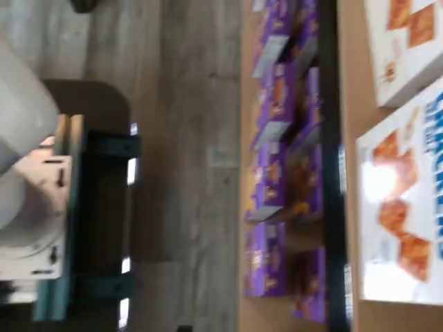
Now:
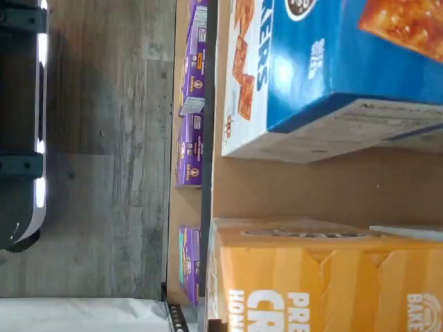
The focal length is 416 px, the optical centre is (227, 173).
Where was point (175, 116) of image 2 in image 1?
[240, 222]
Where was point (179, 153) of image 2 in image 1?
[251, 261]
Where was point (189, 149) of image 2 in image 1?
[266, 258]
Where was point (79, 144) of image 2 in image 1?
[147, 252]
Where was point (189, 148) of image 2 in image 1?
[266, 257]
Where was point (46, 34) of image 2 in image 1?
[136, 158]
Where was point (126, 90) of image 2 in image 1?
[191, 198]
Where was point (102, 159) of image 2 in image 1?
[167, 266]
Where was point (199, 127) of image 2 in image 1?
[275, 236]
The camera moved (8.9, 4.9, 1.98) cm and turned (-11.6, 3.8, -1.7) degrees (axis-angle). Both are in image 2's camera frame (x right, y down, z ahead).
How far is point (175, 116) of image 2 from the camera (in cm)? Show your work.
Match in image 1: (240, 222)
Lens distortion: small
Corrected for the turn = (240, 222) rotated by (11.6, -3.8, 1.7) degrees = (212, 137)
Disparity in x = 212 - 175 = 37 px
Pixels from centre = 212 - 227 = -15 px
Depth = (focal length · move right - pixels from centre · move ahead) / disparity = (416 · 8.9 - (-15) · 1.98) / 37 = (3702.4 - (-29.7)) / 37 = 3732.1 / 37 = 100.9 cm
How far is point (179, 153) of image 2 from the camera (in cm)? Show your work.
Match in image 1: (251, 261)
Lens distortion: small
Corrected for the turn = (251, 261) rotated by (11.6, -3.8, 1.7) degrees = (222, 176)
Disparity in x = 222 - 179 = 43 px
Pixels from centre = 222 - 227 = -5 px
Depth = (focal length · move right - pixels from centre · move ahead) / disparity = (416 · 8.9 - (-5) · 1.98) / 43 = (3702.4 - (-9.9)) / 43 = 3712.3 / 43 = 86.3 cm
